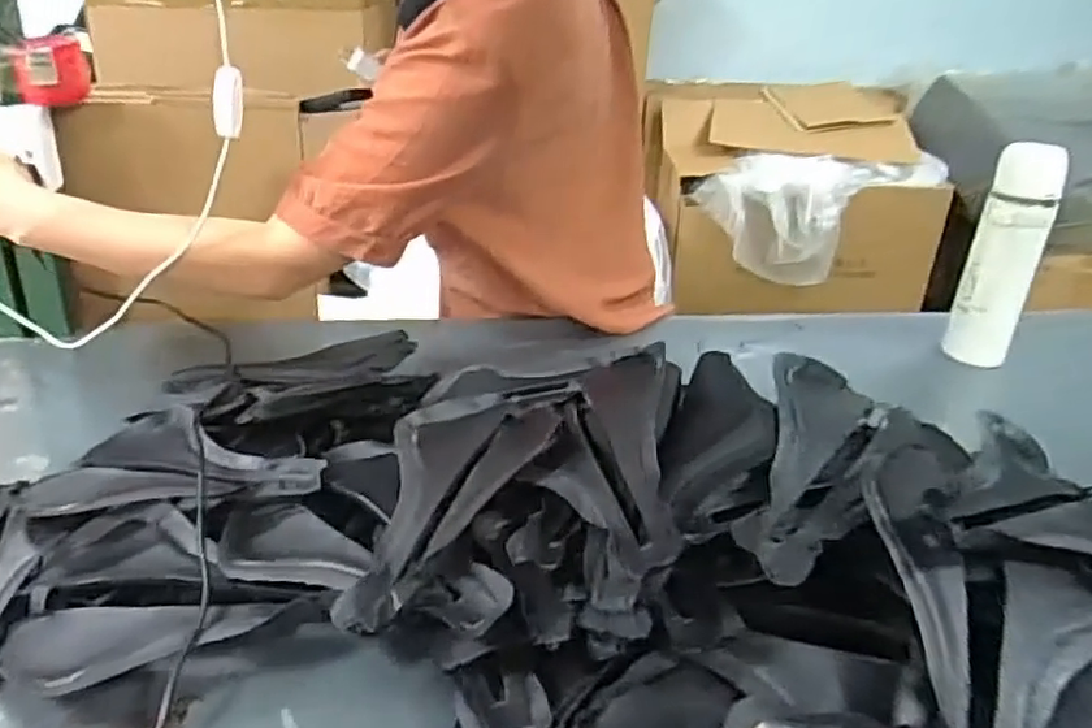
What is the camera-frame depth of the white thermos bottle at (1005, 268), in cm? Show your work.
Edge pixels: (1043, 143), (971, 366)
Actual span across the view ≈ 26.8 cm
Span in the image = sqrt((1043 - 971)^2 + (366 - 143)^2) = 234 px
Focal length ≈ 820 px
Distance from the camera = focal length * actual span / span in the image = 820 * 26.8 / 234 = 93.9 cm
